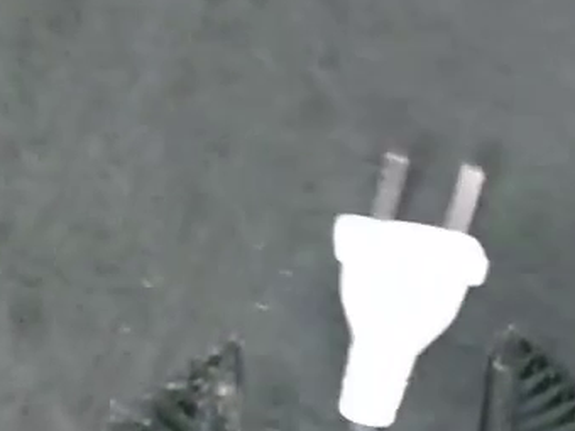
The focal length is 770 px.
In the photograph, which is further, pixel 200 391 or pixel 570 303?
pixel 570 303

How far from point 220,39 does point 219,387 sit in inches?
2.19

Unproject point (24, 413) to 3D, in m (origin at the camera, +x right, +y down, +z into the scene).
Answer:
(-0.050, 0.037, 0.145)

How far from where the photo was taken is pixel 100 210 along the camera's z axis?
0.135 m

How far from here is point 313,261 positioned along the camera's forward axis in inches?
5.43

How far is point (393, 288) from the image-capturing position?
0.427 feet

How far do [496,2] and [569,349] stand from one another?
66 mm

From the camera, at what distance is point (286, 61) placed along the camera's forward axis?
5.04 inches

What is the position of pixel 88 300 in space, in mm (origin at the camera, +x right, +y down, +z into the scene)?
(-36, 15, 139)

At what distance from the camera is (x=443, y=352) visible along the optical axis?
5.66 inches

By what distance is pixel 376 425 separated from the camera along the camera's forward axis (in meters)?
0.146

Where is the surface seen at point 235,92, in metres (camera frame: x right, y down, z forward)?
(-0.009, -0.020, 0.129)

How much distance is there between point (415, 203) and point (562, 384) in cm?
4.1

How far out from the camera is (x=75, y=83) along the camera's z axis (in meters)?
0.128

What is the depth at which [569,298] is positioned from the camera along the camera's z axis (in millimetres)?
141

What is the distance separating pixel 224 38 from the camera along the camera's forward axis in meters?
0.127

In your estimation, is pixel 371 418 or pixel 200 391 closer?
pixel 200 391

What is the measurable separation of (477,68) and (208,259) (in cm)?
5.7

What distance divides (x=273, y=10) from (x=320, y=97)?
0.051ft

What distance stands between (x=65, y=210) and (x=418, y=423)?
7.8cm

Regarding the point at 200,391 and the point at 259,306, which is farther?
the point at 259,306
